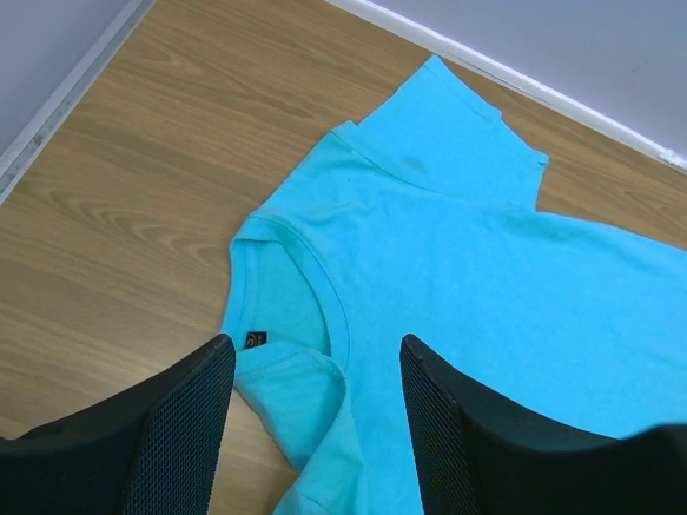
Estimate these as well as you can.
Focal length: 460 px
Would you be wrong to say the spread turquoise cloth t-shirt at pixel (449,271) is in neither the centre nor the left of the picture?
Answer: no
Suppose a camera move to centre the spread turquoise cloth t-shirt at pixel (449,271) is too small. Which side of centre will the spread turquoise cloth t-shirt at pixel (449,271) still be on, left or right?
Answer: right
